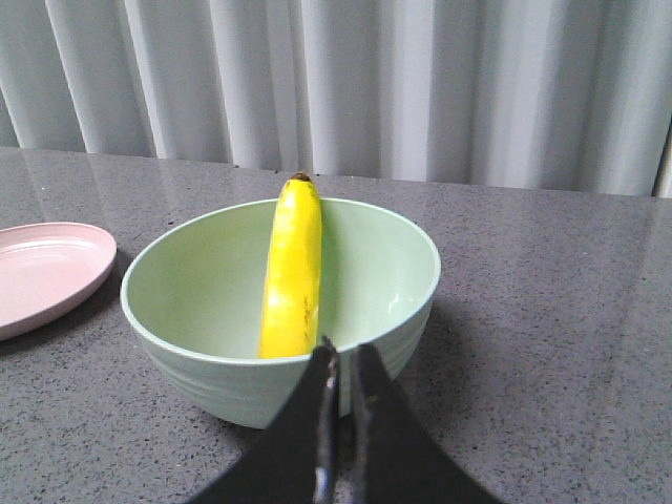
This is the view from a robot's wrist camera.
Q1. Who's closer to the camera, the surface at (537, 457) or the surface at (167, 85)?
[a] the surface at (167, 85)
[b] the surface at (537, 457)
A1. b

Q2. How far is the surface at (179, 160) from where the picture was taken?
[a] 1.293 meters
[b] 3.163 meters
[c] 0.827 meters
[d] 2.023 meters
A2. c

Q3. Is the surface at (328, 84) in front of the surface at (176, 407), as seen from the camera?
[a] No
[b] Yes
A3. a

